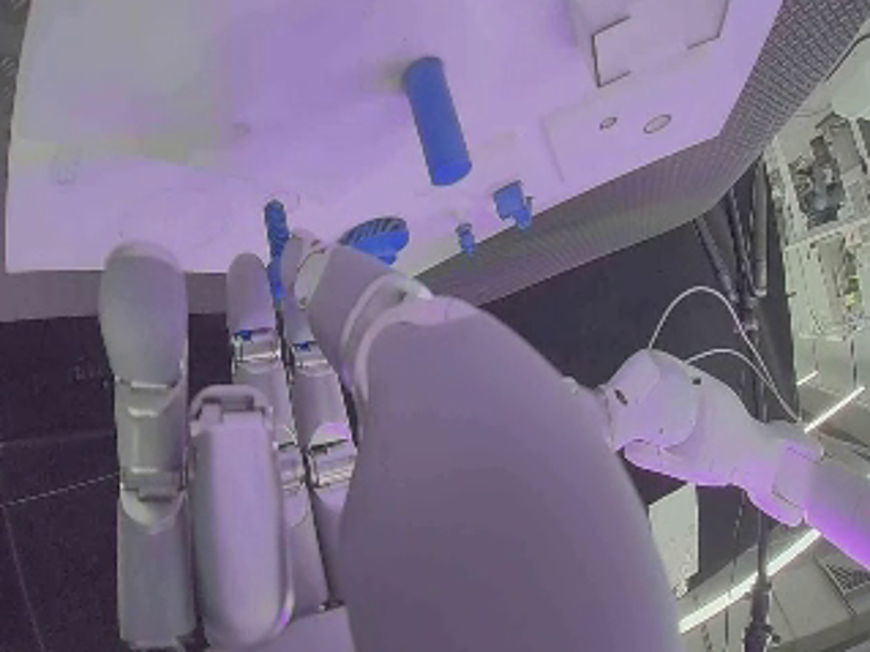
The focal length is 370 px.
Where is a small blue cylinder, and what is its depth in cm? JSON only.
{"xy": [426, 85], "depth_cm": 12.0}
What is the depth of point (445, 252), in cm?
39.6
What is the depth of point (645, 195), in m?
0.358
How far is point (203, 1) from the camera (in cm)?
7.9
